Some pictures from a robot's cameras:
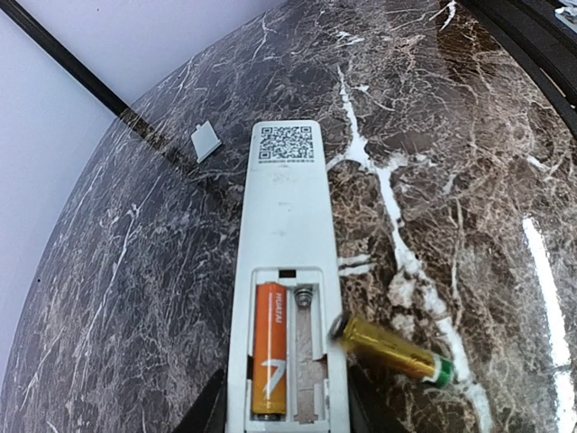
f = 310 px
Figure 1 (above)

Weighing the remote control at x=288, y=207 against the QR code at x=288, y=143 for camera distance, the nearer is the remote control.
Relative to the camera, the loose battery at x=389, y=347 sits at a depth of 8.1 centimetres.
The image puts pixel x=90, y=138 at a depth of 64.3 centimetres.
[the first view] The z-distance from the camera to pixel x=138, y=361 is 17.1 centimetres.
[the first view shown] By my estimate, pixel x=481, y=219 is 10.6 centimetres from the camera.
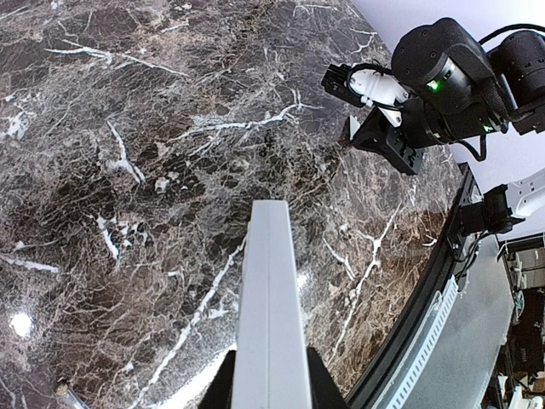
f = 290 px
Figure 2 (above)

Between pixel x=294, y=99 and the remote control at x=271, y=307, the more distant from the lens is pixel x=294, y=99.
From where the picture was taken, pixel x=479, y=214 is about 48.3 centimetres away.
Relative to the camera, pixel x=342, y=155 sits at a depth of 39.2 centimetres.
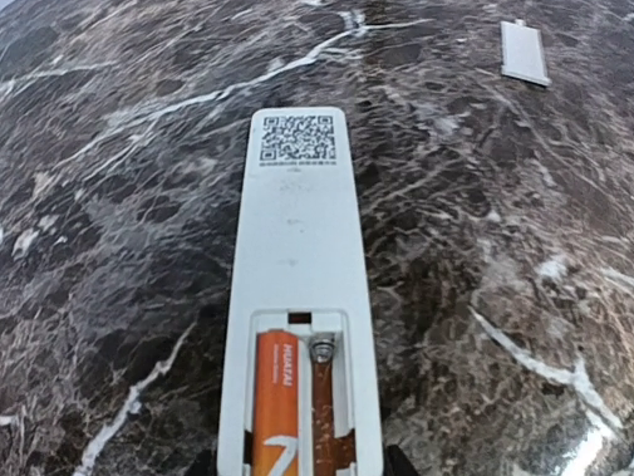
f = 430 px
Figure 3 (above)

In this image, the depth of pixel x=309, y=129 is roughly 14.8 centimetres.
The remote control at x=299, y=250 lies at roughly 11.4 centimetres from the camera.
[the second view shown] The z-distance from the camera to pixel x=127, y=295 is 22.3 centimetres.
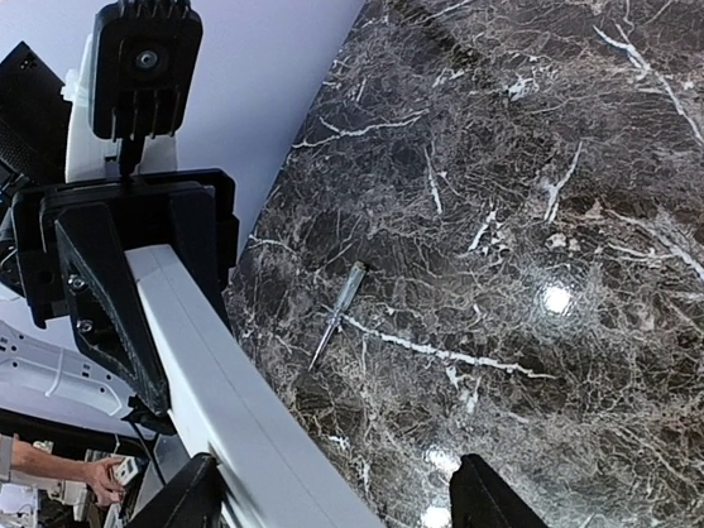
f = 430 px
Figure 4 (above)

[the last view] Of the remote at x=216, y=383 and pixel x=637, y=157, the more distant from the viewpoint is pixel x=637, y=157.
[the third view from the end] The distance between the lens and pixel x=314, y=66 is 41.4 centimetres.
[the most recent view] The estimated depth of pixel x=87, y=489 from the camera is 102.5 centimetres.
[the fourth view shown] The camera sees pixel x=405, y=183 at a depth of 44.2 centimetres.
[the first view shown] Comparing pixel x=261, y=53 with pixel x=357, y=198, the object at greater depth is pixel x=261, y=53.
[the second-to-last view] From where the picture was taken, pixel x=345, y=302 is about 10.5 centimetres away.
